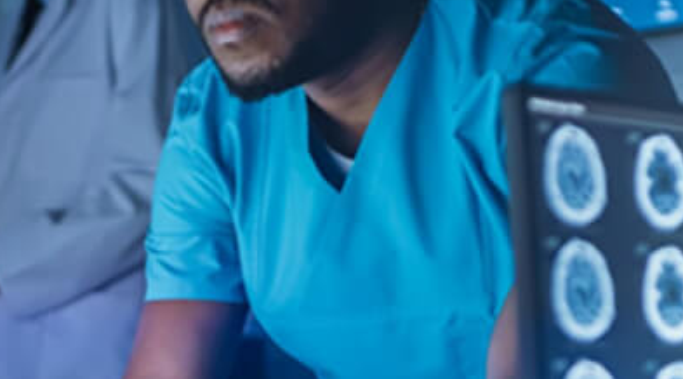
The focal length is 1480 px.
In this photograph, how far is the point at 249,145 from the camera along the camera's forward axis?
1.35 metres

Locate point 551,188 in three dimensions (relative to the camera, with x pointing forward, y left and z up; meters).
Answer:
(0.67, -0.09, 0.00)

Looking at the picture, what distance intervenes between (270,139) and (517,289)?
71 centimetres

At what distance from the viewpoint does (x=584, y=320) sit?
670mm

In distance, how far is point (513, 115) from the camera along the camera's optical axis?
660 mm

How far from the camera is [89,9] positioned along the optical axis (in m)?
2.15

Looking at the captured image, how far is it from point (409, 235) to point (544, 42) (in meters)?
0.21

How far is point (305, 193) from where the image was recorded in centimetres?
132

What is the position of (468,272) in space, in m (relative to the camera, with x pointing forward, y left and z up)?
(1.28, -0.11, -0.07)

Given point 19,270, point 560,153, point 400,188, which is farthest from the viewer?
point 19,270

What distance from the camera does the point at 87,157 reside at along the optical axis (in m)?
2.11

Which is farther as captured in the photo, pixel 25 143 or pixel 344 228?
pixel 25 143

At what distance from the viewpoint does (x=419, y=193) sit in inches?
51.1

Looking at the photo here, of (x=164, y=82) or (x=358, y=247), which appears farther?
(x=164, y=82)

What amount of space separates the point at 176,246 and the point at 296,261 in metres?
0.11

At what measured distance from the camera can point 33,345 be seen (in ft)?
7.04

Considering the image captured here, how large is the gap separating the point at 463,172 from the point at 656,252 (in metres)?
0.58

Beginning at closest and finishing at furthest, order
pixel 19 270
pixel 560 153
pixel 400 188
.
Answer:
pixel 560 153 < pixel 400 188 < pixel 19 270

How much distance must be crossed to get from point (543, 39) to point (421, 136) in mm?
159

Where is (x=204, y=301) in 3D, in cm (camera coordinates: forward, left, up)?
(132, 12, -10)

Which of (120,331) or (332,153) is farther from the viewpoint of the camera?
(120,331)

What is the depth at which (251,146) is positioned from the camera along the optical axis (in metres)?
1.35

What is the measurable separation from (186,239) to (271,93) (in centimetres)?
15
